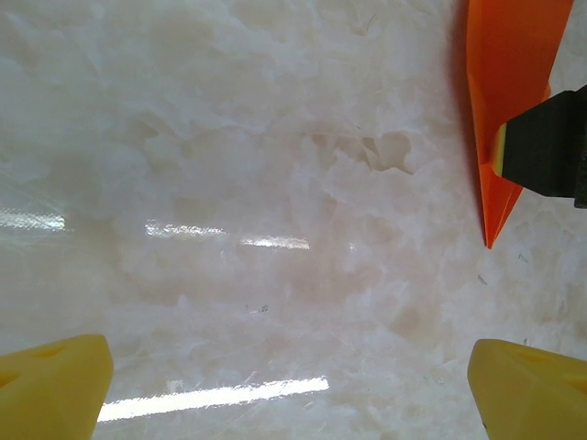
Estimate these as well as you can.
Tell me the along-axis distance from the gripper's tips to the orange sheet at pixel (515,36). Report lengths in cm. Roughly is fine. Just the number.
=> 22
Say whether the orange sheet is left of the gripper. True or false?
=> false
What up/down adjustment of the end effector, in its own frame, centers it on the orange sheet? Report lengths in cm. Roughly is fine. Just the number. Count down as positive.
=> -8
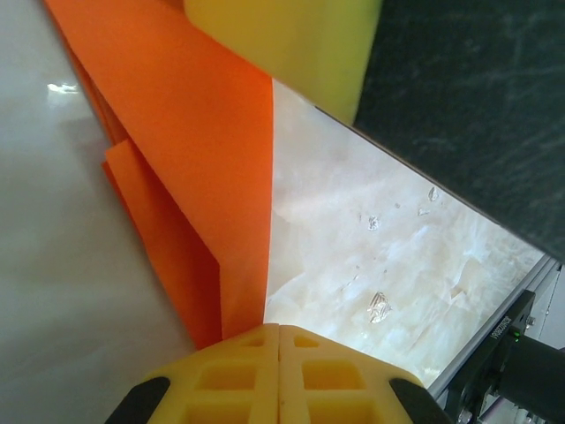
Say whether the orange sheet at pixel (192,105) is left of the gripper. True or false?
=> true
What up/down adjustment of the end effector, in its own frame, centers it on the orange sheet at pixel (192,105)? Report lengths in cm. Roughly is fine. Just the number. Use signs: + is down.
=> -6
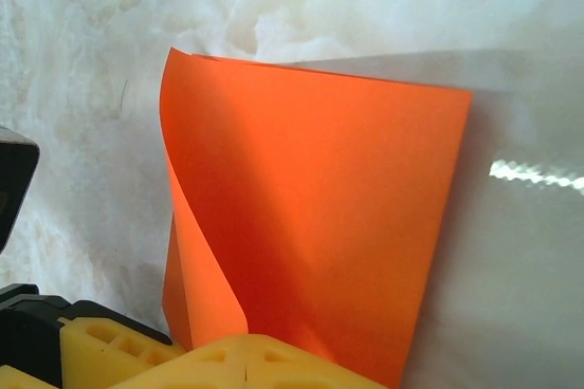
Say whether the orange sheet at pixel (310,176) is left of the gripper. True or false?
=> false
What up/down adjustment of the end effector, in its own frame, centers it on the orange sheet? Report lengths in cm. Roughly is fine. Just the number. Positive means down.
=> -4
